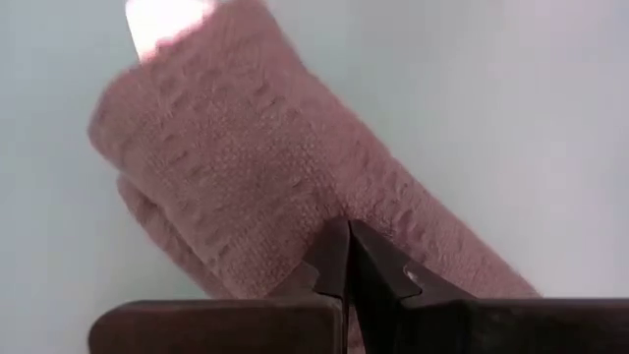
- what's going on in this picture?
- a folded pinkish knit cloth lies on a pale surface, with a dark gripper in front of it.
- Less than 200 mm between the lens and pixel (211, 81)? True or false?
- true
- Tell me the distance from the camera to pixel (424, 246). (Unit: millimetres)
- Maybe 112 mm.
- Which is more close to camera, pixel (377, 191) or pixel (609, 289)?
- Pixel (377, 191) is closest.
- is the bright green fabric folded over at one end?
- it's dusty pink, not green
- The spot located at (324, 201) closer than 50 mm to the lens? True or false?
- false
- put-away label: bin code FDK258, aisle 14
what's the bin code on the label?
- FDK258
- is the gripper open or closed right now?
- it looks closed, with the fingers meeting in the middle.
